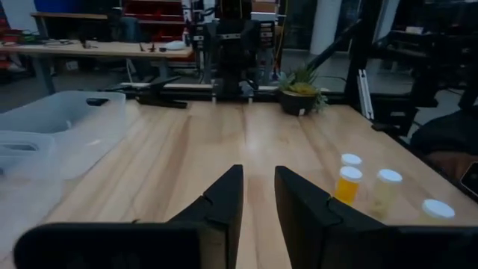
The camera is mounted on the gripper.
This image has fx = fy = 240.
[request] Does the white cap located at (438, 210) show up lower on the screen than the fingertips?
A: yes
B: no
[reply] A: yes
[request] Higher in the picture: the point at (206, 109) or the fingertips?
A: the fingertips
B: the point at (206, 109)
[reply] B: the point at (206, 109)
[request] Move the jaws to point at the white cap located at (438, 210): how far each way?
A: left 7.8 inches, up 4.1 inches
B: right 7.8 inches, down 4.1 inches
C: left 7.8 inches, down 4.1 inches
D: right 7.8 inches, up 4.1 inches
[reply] B: right 7.8 inches, down 4.1 inches
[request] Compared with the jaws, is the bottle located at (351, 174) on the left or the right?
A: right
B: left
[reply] A: right
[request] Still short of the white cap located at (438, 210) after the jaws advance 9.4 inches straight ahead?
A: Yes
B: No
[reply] B: No
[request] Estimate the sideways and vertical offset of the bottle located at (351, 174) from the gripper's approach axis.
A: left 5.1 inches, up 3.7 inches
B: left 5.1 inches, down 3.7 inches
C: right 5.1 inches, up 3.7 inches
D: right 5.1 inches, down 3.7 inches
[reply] D: right 5.1 inches, down 3.7 inches
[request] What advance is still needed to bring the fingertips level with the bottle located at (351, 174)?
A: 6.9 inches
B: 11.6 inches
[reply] A: 6.9 inches
